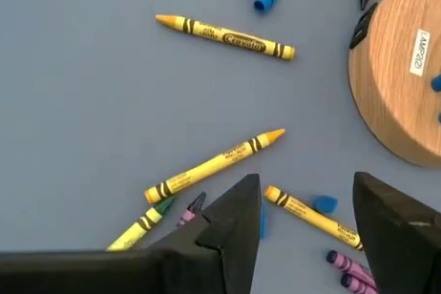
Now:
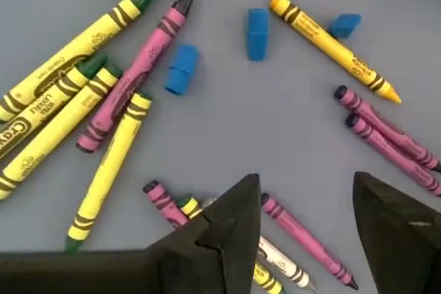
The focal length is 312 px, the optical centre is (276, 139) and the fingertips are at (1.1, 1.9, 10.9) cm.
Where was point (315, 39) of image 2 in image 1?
[305, 217]
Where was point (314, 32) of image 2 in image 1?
[303, 212]
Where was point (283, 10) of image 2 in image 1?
[275, 197]
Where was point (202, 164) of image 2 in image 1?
out of view
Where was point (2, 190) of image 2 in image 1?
out of view
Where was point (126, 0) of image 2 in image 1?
[151, 209]
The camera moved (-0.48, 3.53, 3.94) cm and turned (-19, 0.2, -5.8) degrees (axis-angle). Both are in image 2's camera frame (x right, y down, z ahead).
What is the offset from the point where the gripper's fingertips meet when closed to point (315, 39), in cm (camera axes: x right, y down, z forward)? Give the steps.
Same point in image 1: (305, 217)
Lens distortion: small
Corrected for the turn = (305, 217) rotated by (19, -0.2, 5.8) degrees = (300, 114)
Disparity in y = 114 - 39 = 75 px
Pixels from centre = 114 - 139 = -25 px
Depth = (focal length × move down - pixels from centre × move ahead) / disparity = (312 × 3.53 - (-25) × 3.94) / 75 = (1101.36 - (-98.5)) / 75 = 1199.86 / 75 = 16.0 cm
Right of the camera = (x - centre x) × depth / focal length = (315 - 276) × 16.0 / 312 = 2.0 cm
Down from the camera = (y - centre y) × depth / focal length = (39 - 139) × 16.0 / 312 = -5.1 cm
From the fingertips = (right, down, depth) - fingertips = (2.0, -5.1, 16.0) - (1.1, 1.9, 10.9) = (0.9, -7.0, 5.1) cm
Between the fingers? no
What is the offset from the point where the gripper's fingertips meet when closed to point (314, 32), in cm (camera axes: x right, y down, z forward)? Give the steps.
Same point in image 1: (303, 212)
Lens distortion: small
Corrected for the turn = (303, 212) rotated by (19, -0.2, 5.8) degrees = (299, 110)
Disparity in y = 110 - 32 = 78 px
Pixels from centre = 110 - 139 = -29 px
Depth = (focal length × move down - pixels from centre × move ahead) / disparity = (312 × 3.53 - (-29) × 3.94) / 78 = (1101.36 - (-114.26)) / 78 = 1215.62 / 78 = 15.6 cm
Right of the camera = (x - centre x) × depth / focal length = (314 - 276) × 15.6 / 312 = 1.9 cm
Down from the camera = (y - centre y) × depth / focal length = (32 - 139) × 15.6 / 312 = -5.4 cm
From the fingertips = (right, down, depth) - fingertips = (1.9, -5.4, 15.6) - (1.1, 1.9, 10.9) = (0.8, -7.3, 4.7) cm
Between the fingers? no
